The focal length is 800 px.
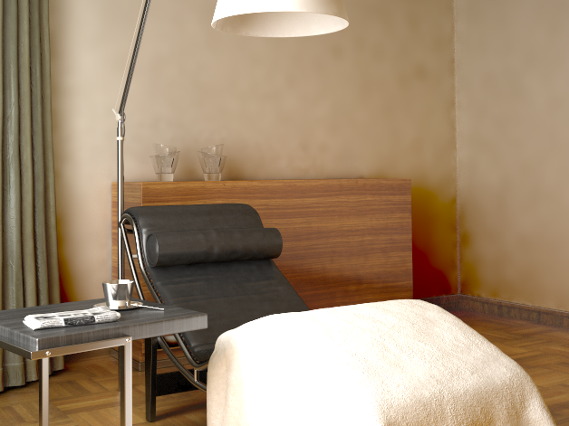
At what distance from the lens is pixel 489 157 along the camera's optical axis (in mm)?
5219

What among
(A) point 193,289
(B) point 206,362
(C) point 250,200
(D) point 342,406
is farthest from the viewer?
(C) point 250,200

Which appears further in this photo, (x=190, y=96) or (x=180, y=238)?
(x=190, y=96)

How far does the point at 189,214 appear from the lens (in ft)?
11.0

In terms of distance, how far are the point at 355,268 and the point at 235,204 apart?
1.20m

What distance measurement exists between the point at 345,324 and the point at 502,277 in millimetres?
3118

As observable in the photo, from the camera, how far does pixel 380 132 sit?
512 cm

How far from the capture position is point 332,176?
4.94 m

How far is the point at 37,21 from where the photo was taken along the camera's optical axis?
368cm

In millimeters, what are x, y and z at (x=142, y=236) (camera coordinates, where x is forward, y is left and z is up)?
(3200, 562, -91)

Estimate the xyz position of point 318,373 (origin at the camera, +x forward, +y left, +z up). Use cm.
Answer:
(210, -9, -41)

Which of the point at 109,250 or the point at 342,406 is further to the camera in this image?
the point at 109,250

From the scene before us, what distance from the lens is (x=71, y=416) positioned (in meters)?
3.17

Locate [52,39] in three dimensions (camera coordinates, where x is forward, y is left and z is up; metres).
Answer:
(4.01, 1.18, 0.88)

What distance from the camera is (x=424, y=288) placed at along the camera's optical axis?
5.35 meters

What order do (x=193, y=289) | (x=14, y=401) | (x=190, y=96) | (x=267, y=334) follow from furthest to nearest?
1. (x=190, y=96)
2. (x=14, y=401)
3. (x=193, y=289)
4. (x=267, y=334)

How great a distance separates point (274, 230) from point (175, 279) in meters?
0.49

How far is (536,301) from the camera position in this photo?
4.95 metres

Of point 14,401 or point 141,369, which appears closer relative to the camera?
point 14,401

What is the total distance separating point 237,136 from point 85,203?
959 millimetres

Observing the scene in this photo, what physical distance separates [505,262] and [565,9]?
1.63m

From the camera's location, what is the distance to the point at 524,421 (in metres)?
2.17

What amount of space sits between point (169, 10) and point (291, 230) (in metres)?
1.38
